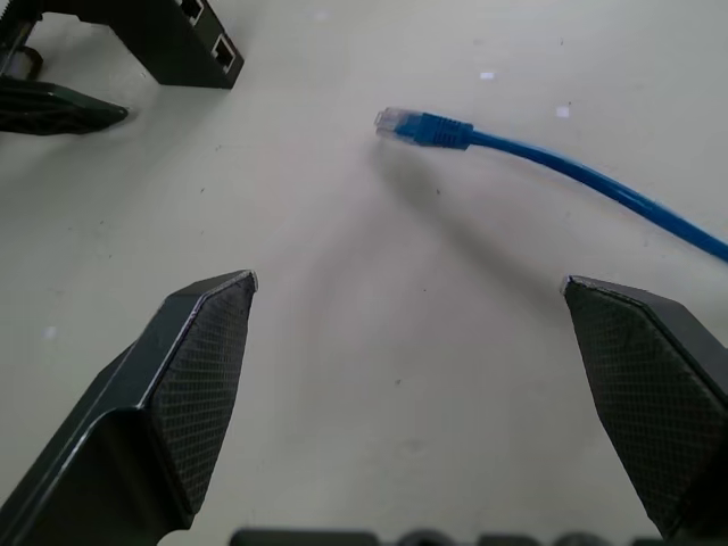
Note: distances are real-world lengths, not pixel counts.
> What's the as-the-crow-flies distance from the spot at pixel column 399, row 141 to the spot at pixel column 149, row 65? Reply in plain English.
They're about 5.7 inches apart.
> The spot at pixel column 149, row 65 or the spot at pixel column 399, row 141, which one's closer? Reply in plain English.
I'd say the spot at pixel column 399, row 141.
> Distance of the spot at pixel column 391, row 132 from the lens? Reply in plain English.
I'd estimate 7.1 inches.
> Are the camera and the spot at pixel column 540, row 166 less than 15 inches apart? Reply YES or NO.
YES
> Depth to the spot at pixel column 623, row 346, please. Reply in plain English.
3.0 inches, roughly.
